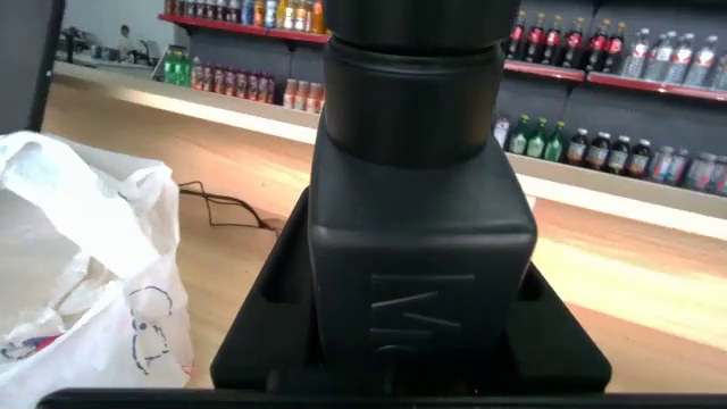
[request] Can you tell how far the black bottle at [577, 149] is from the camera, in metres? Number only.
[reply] 1.603
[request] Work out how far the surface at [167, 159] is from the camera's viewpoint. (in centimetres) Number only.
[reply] 65.0
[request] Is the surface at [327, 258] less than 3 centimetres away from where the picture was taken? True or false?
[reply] false
